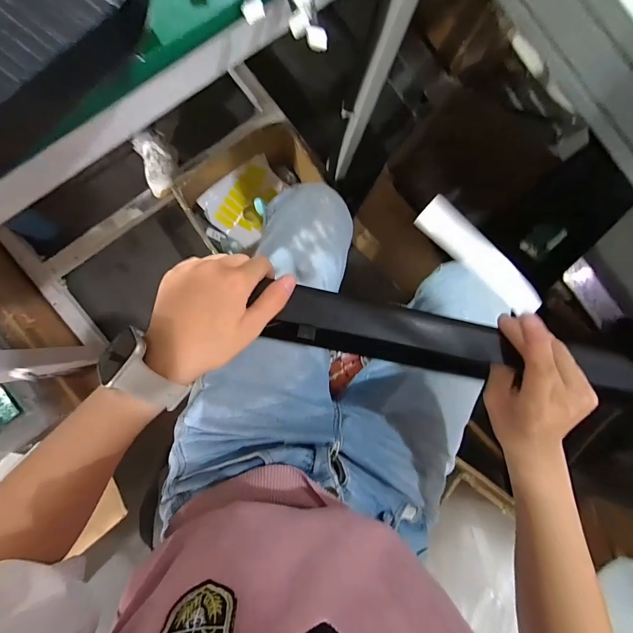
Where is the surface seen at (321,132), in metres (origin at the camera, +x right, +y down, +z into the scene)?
(0.015, -0.551, 1.057)

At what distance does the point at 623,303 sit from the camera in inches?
46.25

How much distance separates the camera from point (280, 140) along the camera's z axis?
994 mm

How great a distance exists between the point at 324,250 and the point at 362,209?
422mm

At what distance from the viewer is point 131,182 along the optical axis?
1076 millimetres

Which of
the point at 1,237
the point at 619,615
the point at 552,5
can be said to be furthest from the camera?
the point at 1,237

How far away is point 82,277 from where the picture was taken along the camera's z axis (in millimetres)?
967

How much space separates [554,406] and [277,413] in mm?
293

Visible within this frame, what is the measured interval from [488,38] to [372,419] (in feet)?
3.553

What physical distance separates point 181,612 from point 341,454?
246 mm

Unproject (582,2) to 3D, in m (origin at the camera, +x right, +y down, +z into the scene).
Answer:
(0.248, -0.294, 0.331)

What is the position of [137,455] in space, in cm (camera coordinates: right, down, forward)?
(-35.3, 27.4, 69.5)

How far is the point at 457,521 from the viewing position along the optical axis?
588 millimetres

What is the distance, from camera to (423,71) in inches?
40.01

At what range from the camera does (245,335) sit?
0.274m

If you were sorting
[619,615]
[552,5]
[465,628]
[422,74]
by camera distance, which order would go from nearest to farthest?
[465,628], [552,5], [619,615], [422,74]

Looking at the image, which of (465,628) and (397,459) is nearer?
(465,628)

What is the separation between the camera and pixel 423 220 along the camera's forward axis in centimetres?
27.3

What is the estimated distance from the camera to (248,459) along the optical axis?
39.3cm

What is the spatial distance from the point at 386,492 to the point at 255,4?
1.566 feet

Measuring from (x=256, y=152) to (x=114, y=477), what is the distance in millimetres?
812

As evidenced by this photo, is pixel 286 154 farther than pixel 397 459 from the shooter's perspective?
Yes

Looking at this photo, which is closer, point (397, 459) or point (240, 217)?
point (397, 459)
